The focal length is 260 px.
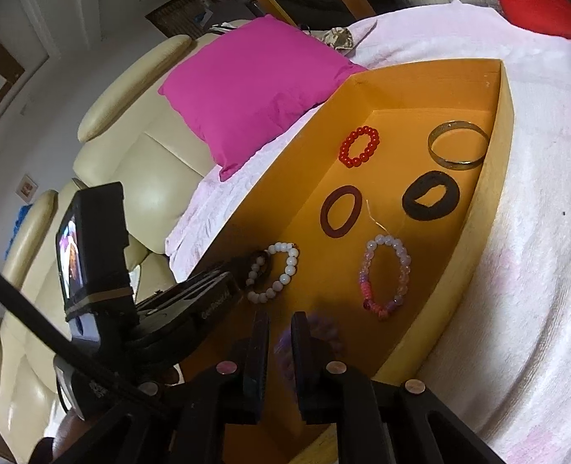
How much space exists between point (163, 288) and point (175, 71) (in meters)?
0.537

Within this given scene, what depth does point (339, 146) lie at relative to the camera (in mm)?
296

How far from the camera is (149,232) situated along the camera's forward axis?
23.28 inches

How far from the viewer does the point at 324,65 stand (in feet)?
1.455

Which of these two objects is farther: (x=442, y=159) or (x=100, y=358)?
(x=442, y=159)

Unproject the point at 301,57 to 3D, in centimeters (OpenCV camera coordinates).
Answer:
(3.8, -37.0, 45.0)

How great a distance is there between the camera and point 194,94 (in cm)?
49.3

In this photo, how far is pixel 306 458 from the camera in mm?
81

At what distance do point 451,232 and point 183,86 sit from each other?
0.610 metres

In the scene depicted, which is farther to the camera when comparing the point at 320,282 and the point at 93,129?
the point at 93,129

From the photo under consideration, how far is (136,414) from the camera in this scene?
1.89 inches

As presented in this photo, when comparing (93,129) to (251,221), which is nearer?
(251,221)

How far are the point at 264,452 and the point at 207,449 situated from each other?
0.427ft

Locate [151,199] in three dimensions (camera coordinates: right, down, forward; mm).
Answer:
(-331, -85, 571)

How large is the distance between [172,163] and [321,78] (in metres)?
0.393

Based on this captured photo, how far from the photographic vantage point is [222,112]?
47.2 cm

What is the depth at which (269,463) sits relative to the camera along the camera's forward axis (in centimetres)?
11.5
